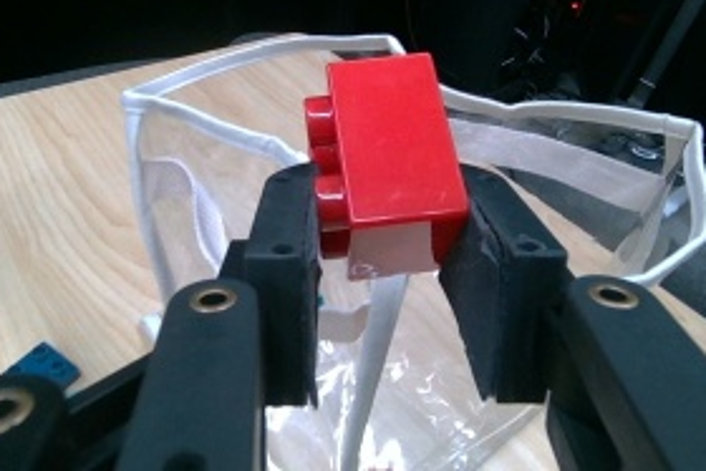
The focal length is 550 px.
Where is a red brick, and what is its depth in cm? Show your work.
Pixel: (389, 159)
Edges: (320, 171), (455, 152)
Span in pixels = sqrt((455 - 320)^2 + (171 - 152)^2) = 136 px
Physical span: about 2.5 cm
Distance from the camera = focal length * physical span / span in pixels = 550 * 2.5 / 136 = 10.1 cm
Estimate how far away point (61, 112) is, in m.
0.53
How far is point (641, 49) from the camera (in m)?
1.47
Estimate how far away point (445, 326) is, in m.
0.41
